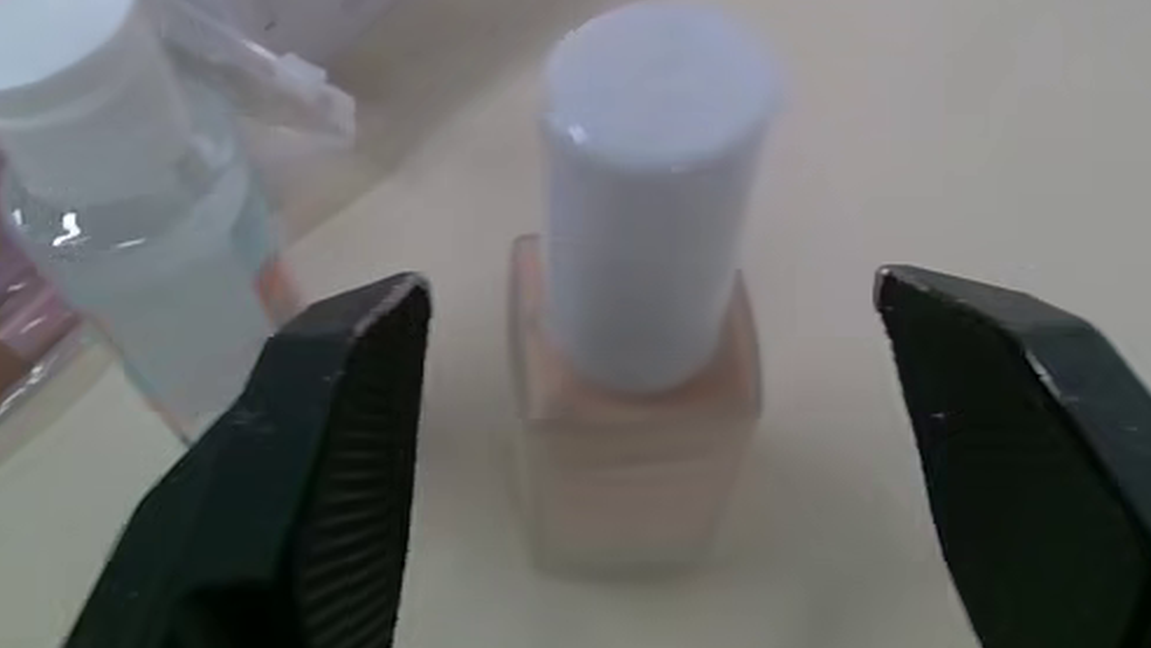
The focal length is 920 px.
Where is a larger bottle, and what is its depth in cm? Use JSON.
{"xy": [134, 202], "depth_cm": 11.3}
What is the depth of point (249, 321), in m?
0.138
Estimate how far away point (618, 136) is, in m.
0.084
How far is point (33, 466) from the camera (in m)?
0.175
